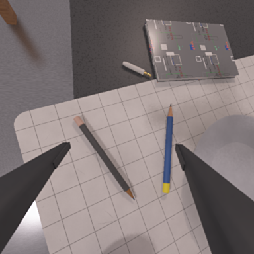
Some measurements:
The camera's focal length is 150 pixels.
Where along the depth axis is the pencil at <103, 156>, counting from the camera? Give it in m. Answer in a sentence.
The estimated depth of the pencil at <103, 156> from the camera is 0.208 metres.
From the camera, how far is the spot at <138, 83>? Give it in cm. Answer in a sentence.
The estimated depth of the spot at <138, 83> from the camera is 25.0 centimetres.
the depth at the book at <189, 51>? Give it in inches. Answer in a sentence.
Measured from the camera, the book at <189, 51> is 10.5 inches away.
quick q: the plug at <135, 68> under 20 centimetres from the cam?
no
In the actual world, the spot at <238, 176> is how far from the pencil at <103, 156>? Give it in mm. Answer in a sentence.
The straight-line distance between the spot at <238, 176> and the pencil at <103, 156> is 230 millimetres.
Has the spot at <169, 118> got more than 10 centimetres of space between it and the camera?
yes
